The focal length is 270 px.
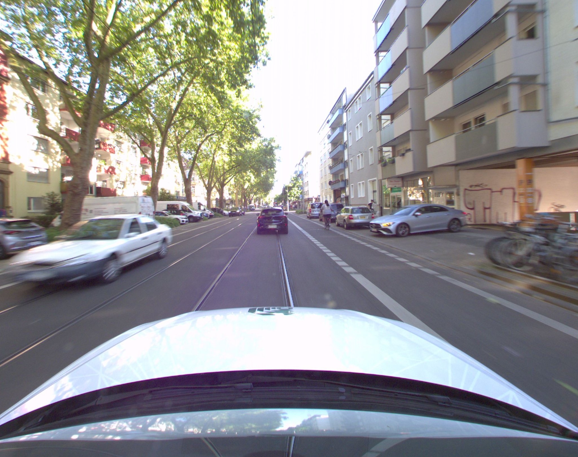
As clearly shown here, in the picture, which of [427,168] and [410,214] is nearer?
[410,214]

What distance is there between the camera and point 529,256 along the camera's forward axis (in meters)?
5.98

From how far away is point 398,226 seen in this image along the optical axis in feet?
42.2

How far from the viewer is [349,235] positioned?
14.8 meters

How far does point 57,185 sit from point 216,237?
74.0 ft

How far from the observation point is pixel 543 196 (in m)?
16.9

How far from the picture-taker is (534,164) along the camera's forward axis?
1553cm

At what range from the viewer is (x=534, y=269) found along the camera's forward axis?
5.87m

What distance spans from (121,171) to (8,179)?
55.4ft

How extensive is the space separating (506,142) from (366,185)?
19960 mm

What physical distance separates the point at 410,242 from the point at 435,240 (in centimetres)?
93

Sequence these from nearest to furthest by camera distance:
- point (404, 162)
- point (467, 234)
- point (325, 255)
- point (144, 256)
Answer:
point (144, 256) → point (325, 255) → point (467, 234) → point (404, 162)

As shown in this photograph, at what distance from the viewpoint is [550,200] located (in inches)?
669

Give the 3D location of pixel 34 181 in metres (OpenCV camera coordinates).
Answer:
(-22.85, -4.09, 22.46)

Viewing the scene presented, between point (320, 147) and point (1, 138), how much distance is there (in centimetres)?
5063

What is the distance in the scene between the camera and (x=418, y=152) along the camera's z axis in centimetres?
1874

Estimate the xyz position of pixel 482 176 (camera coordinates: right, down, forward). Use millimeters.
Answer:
(11153, -3028, 16615)

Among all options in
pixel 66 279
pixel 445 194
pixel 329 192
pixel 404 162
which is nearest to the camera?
pixel 66 279

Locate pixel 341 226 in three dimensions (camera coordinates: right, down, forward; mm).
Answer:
(3701, -216, 19971)

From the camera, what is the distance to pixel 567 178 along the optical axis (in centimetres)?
1692

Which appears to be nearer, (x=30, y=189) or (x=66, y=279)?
(x=66, y=279)

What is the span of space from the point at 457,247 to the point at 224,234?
10518mm

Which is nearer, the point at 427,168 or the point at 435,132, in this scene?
the point at 435,132
